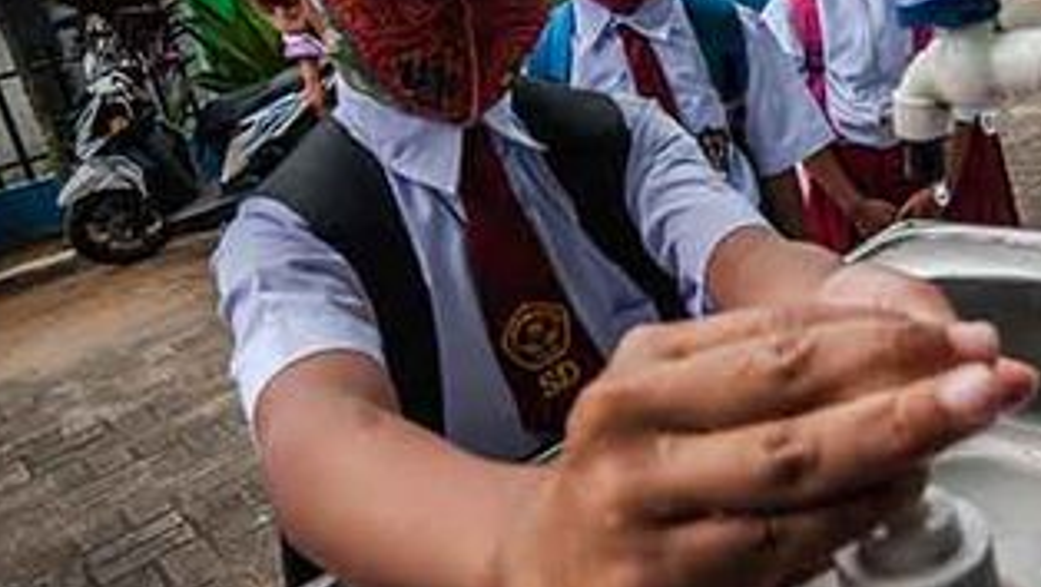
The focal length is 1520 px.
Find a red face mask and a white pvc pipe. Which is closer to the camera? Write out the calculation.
Red face mask: pixel (445, 31), depth ≈ 97.7 cm
White pvc pipe: pixel (976, 77), depth ≈ 83.1 cm
Comparison: 83.1 < 97.7
Closer to the camera: white pvc pipe
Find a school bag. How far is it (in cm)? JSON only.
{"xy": [707, 34], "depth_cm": 178.3}
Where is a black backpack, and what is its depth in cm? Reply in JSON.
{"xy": [392, 260], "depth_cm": 95.8}
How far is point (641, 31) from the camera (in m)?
1.755
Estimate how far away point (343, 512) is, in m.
0.777
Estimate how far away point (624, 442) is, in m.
0.601
